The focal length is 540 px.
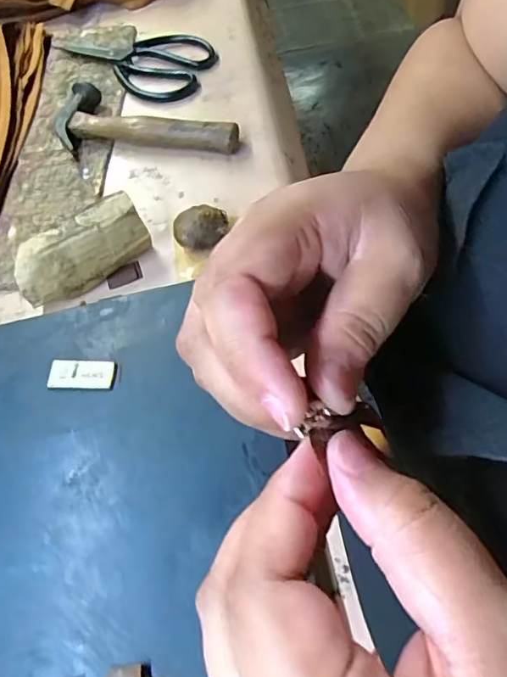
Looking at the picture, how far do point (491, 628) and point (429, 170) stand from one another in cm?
17.3

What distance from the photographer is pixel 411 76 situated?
304 mm

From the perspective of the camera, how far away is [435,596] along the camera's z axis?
13.6 centimetres

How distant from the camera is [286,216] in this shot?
17.0cm

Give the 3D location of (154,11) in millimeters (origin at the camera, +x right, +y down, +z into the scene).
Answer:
(-132, -433, 650)

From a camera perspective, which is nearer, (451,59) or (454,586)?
(454,586)

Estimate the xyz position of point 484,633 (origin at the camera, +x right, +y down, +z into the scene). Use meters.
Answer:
(0.052, 0.064, 0.132)

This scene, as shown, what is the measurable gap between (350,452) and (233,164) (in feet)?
1.378

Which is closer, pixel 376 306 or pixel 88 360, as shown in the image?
pixel 376 306

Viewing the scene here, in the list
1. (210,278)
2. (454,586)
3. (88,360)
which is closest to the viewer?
(454,586)

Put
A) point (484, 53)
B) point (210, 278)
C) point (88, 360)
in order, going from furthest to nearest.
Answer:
point (88, 360)
point (484, 53)
point (210, 278)

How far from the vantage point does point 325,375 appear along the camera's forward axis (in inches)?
6.42

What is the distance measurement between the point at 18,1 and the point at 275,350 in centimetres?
74.2

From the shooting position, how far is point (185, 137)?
51.5 cm

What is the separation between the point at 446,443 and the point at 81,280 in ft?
1.178

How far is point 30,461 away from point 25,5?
601 millimetres

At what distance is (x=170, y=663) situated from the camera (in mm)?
331

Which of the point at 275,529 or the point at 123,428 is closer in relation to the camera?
the point at 275,529

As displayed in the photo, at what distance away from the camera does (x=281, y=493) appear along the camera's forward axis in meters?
0.154

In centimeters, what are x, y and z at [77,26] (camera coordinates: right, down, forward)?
(-23.0, -40.7, 64.6)

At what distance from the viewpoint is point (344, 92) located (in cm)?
159.7

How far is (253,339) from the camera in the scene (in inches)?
6.01

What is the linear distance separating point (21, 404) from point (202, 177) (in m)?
0.260
